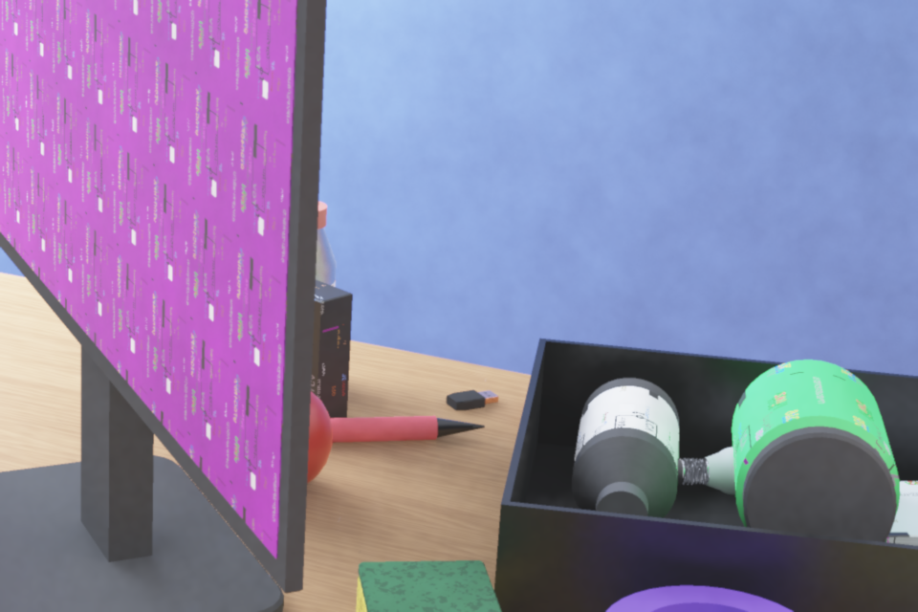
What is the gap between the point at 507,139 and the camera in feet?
5.638

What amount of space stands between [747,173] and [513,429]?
44.7 centimetres

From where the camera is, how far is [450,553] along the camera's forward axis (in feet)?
3.696

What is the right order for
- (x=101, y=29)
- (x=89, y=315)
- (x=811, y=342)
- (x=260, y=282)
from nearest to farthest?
(x=260, y=282), (x=101, y=29), (x=89, y=315), (x=811, y=342)

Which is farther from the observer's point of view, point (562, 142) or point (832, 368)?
point (562, 142)

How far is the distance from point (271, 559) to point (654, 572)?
0.936 feet

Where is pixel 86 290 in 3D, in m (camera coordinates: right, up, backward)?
(-0.196, 0.008, -1.018)

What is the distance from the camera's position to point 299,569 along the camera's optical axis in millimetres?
790

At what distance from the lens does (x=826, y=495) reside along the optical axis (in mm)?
1045

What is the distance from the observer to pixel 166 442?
91.7cm

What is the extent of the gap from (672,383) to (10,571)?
44.4 centimetres

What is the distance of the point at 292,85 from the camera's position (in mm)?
730

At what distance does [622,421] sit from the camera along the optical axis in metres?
1.161

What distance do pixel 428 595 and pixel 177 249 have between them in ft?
0.793

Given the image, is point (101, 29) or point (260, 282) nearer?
point (260, 282)

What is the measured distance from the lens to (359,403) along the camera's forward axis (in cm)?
133.5

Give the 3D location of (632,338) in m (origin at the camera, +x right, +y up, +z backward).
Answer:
(0.155, -0.029, -1.731)

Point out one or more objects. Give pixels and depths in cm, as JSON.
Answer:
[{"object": "jar", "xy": [814, 454], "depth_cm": 104.0}, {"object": "bulb", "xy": [710, 471], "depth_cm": 120.8}]
